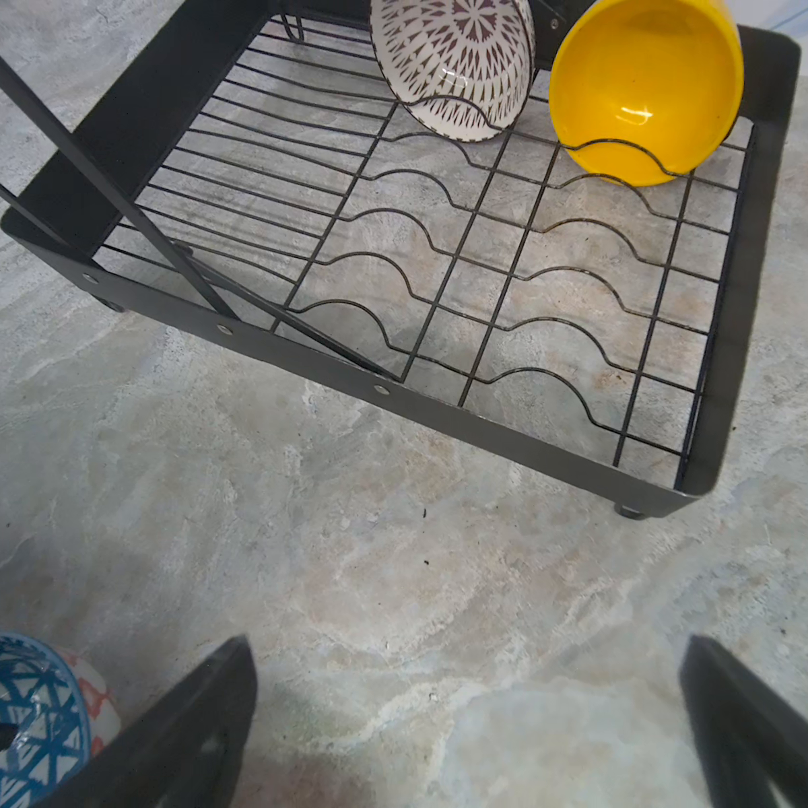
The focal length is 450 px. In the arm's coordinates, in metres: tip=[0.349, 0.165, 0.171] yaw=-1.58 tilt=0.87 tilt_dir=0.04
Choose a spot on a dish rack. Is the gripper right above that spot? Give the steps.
Dish rack: pixel (761, 210)
Spot straight below the gripper: (481, 629)
Error right in the picture ≈ 0.159 m
Error up in the picture ≈ 0.197 m
Picture right, in the arm's axes = (cos(yaw), sin(yaw)) = (cos(-1.58), sin(-1.58)) = (-0.009, -1.000)
Picture up, in the arm's axes = (-sin(yaw), cos(yaw)) = (1.000, -0.009)
Move = error right * picture right + error up * picture up = 0.159 * (-0.009, -1.000) + 0.197 * (1.000, -0.009) = (0.196, -0.161) m
Goal = tip + move = (0.349, 0.165) + (0.196, -0.161) = (0.545, 0.004) m
Distance to move = sqrt(0.196^2 + (-0.161)^2) = 0.254 m
Lined up (within 0.02 m)? 0.254 >= 0.02, so no
